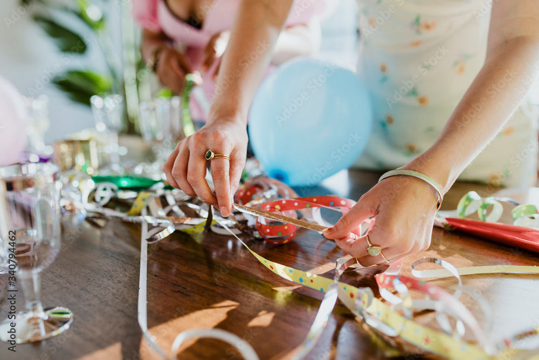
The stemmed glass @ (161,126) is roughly 95 millimetres across.
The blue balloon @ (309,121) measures 202 millimetres across.
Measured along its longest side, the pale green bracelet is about 60 millimetres.
